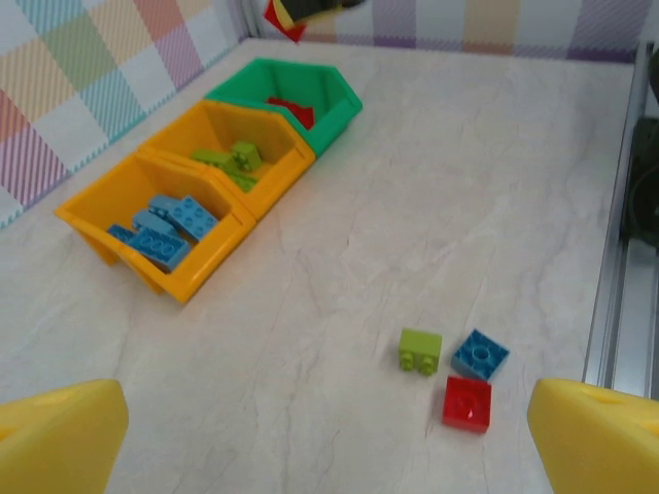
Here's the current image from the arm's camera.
Of the lime green brick at column 419, row 347 and the small blue brick at column 188, row 215, how many sit further left in the photo than the small blue brick at column 188, row 215: none or one?
none
To widen the gap between the small blue brick at column 188, row 215 and the lime green brick at column 419, row 347, which way in the picture should the small blue brick at column 188, row 215 be slid, left or right?
left
